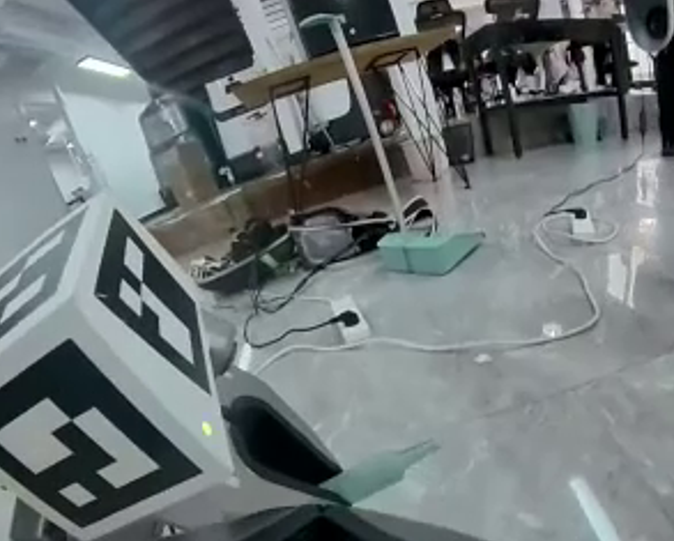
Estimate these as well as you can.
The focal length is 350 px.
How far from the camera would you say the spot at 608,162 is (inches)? 59.0 in
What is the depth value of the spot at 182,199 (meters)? 2.768 m
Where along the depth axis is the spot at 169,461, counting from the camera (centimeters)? 8.1 cm
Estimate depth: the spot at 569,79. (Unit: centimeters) 203.2 cm
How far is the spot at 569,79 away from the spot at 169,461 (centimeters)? 287.6 cm
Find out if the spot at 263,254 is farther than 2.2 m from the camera no
